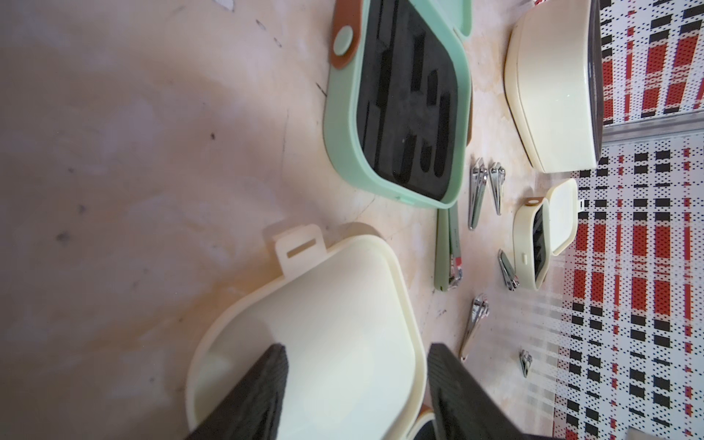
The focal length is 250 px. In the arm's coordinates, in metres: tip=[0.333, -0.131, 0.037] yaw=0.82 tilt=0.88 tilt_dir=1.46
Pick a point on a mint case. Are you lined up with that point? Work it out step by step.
Mint case: pixel (396, 95)
Going straight down, the gripper lands at: (316, 335)
Error right in the picture ≈ 0.041 m
Error up in the picture ≈ 0.112 m
Picture right, in the arm's axes = (cos(yaw), sin(yaw)) = (cos(0.82), sin(0.82)) = (0.682, 0.731)
Picture up, in the arm's axes = (-sin(yaw), cos(yaw)) = (-0.731, 0.682)
Move = error right × picture right + error up × picture up = 0.041 × (0.682, 0.731) + 0.112 × (-0.731, 0.682) = (-0.054, 0.106) m
Goal = tip + move = (0.333, -0.131) + (-0.054, 0.106) = (0.279, -0.025) m
Length of the move = √((-0.054)² + 0.106²) = 0.119 m
Lined up (within 0.02 m)? 0.119 ≥ 0.02, so no
